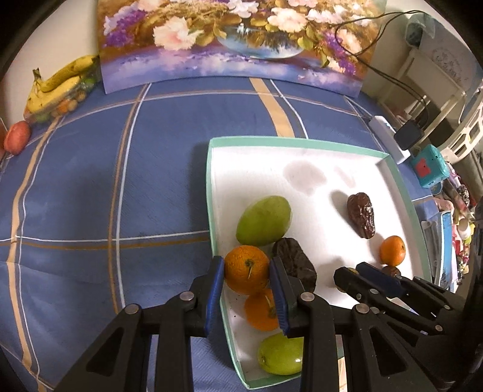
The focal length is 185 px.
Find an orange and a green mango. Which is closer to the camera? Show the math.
Orange: at (246, 273), depth ≈ 11.7 cm
Green mango: at (263, 221), depth ≈ 14.3 cm
Comparison: 11.7 < 14.3
Answer: orange
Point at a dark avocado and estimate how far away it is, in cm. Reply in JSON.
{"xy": [294, 266], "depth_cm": 14.0}
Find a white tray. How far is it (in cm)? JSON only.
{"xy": [301, 141], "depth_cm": 20.1}
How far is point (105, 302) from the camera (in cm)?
12.2
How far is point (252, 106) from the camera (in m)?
0.244
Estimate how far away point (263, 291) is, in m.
0.129
